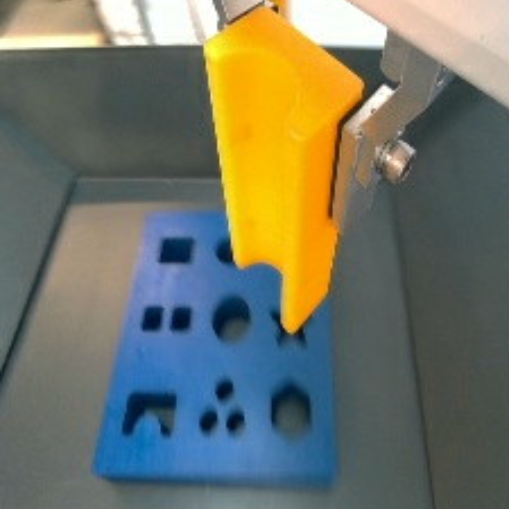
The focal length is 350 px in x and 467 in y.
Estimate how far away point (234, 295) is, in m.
0.402
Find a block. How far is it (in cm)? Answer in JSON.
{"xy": [209, 383], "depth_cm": 35.9}
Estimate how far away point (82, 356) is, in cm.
42.5
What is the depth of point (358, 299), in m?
0.450
